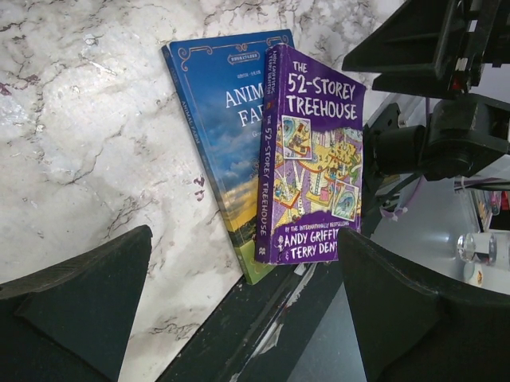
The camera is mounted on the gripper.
Question: The book located at (311,175) closer than 300 millimeters to the fingertips?
Answer: yes

